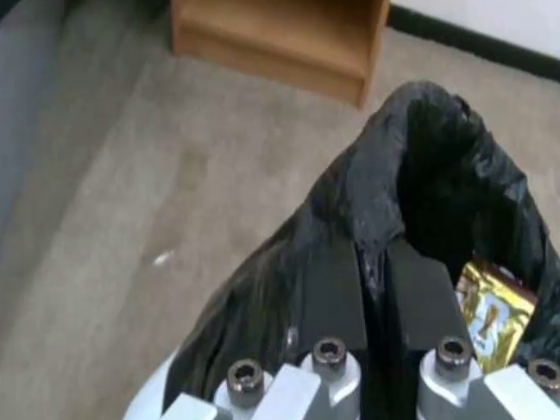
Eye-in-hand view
Say the depth of the spot at (62, 351).
Options: 525 millimetres | 274 millimetres | 143 millimetres
525 millimetres
Who's farther from the camera here, the spot at (102, 366) or the spot at (365, 47)?
Options: the spot at (365, 47) | the spot at (102, 366)
the spot at (365, 47)
Tell me how far it is between the spot at (519, 17) and the spot at (102, 366).
Options: 239 millimetres | 515 millimetres | 1110 millimetres
1110 millimetres
